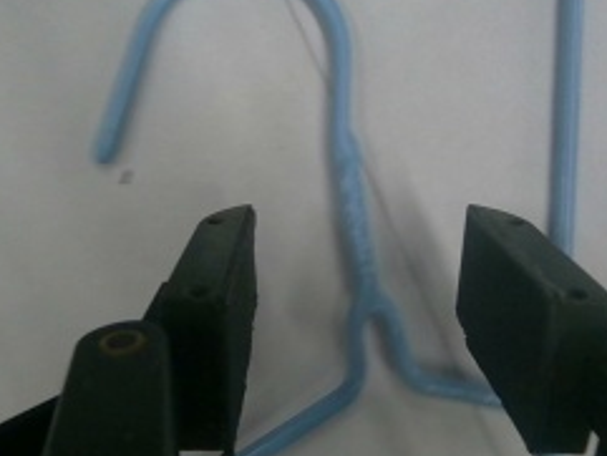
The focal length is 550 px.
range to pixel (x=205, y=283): 2.8 inches
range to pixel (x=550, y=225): 4.7 inches
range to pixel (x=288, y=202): 4.8 inches
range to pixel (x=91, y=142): 4.8 inches
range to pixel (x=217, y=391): 2.8 inches
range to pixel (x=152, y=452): 2.0 inches
